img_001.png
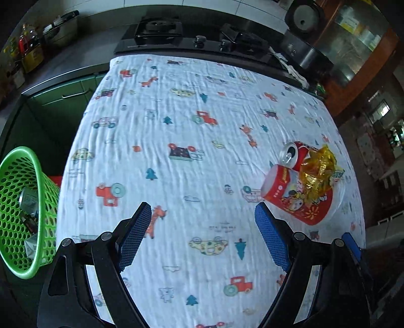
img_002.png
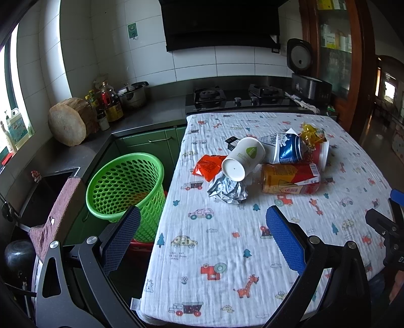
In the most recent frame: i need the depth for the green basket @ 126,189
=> The image puts the green basket @ 126,189 at a depth of 562 millimeters.
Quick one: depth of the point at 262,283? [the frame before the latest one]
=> Seen from the camera, the point at 262,283 lies at a depth of 173 millimeters.
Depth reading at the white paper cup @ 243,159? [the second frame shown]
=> The white paper cup @ 243,159 is at a depth of 285 millimeters.
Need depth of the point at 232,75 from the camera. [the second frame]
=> The point at 232,75 is at a depth of 1116 millimeters.
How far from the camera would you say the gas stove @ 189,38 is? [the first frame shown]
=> The gas stove @ 189,38 appears at a camera distance of 499 millimeters.
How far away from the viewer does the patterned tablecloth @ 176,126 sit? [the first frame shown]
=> The distance between the lens and the patterned tablecloth @ 176,126 is 260 millimeters.
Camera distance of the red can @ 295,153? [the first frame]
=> The camera depth at the red can @ 295,153 is 224 millimeters.
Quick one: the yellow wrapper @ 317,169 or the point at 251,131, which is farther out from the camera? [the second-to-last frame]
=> Between the point at 251,131 and the yellow wrapper @ 317,169, the more distant from the lens is the point at 251,131.
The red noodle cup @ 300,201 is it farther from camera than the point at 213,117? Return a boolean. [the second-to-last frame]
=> false
